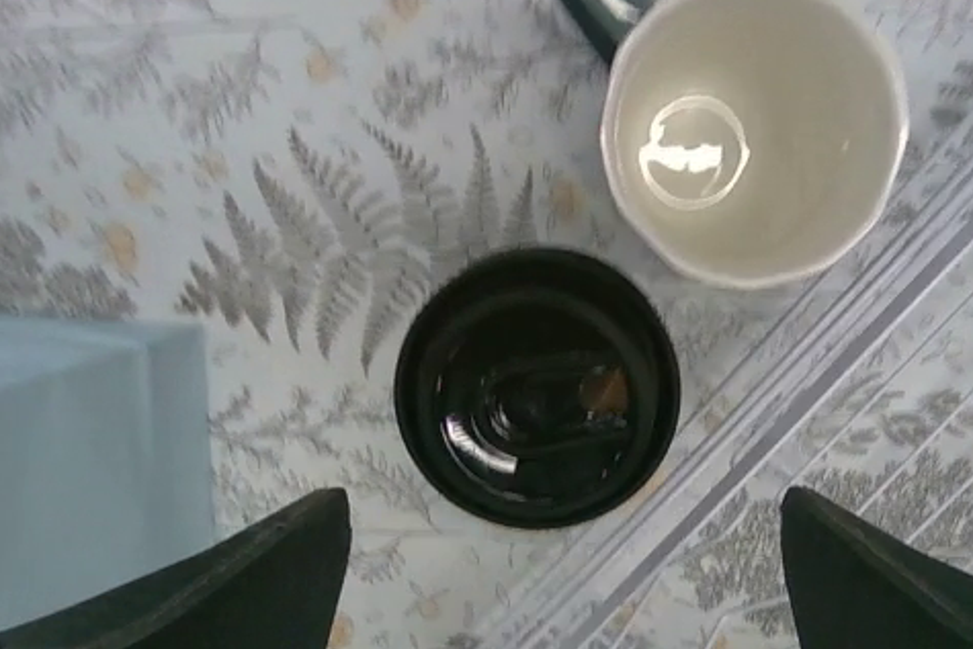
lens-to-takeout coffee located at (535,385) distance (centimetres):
24.0
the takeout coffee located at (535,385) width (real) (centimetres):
8.6
